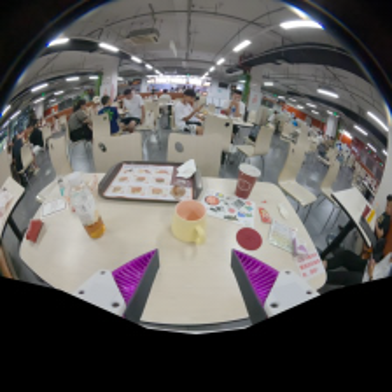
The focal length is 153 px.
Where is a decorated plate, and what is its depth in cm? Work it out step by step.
Position in the image: (221, 203)
Endpoints: (203, 200), (251, 214)
Size in the image = √((251 - 203)² + (214 - 200)²) = 50 px
Real size ≈ 19.3 cm
Distance = focal length · real size / size in the image = 153 · 19.3 / 50 = 59.1 cm
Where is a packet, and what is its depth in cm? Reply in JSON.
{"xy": [308, 263], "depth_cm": 36.8}
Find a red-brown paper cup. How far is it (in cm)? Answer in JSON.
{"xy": [247, 181], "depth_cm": 55.7}
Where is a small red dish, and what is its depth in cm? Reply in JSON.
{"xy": [249, 238], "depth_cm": 44.9}
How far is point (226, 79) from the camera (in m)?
6.00
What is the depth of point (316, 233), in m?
1.50
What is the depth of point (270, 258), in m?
0.39
